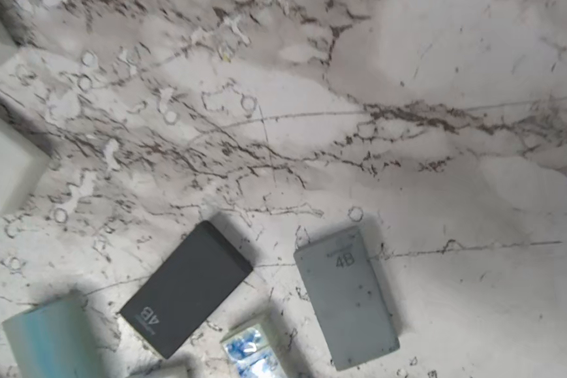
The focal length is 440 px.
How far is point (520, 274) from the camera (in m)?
0.164
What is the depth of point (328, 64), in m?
0.157
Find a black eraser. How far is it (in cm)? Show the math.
Location: (203, 269)
Edges: (141, 336), (229, 243)
Apparent size = √((229 - 141)² + (336 - 243)²) = 128 px
Physical size ≈ 4.6 cm
Depth = focal length × physical size / apparent size = 440 × 4.6 / 128 = 15.8 cm
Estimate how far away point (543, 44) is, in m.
0.153
